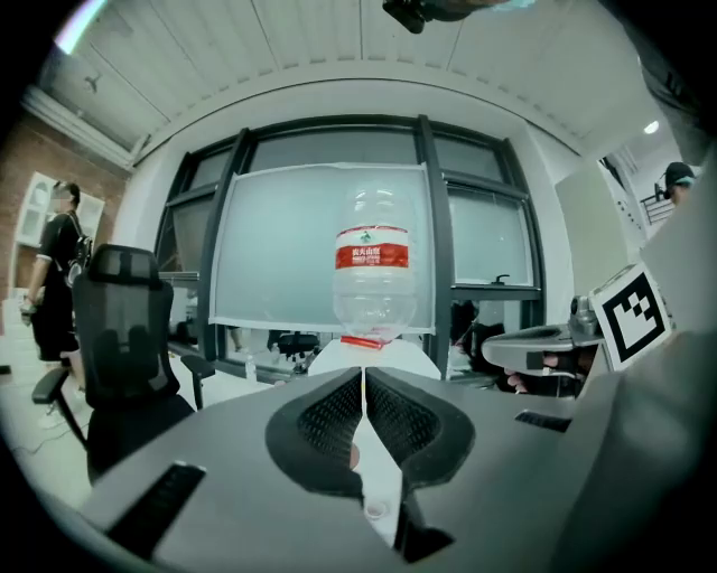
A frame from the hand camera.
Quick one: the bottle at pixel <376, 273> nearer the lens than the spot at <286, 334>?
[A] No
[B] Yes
B
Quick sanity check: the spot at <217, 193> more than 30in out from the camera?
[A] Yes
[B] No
A
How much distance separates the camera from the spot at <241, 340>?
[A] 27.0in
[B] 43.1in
B
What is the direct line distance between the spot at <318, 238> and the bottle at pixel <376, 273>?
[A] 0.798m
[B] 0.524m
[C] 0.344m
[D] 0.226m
A
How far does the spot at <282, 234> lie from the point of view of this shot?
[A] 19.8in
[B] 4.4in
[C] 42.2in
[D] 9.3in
C
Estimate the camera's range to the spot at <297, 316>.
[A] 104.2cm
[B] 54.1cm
A
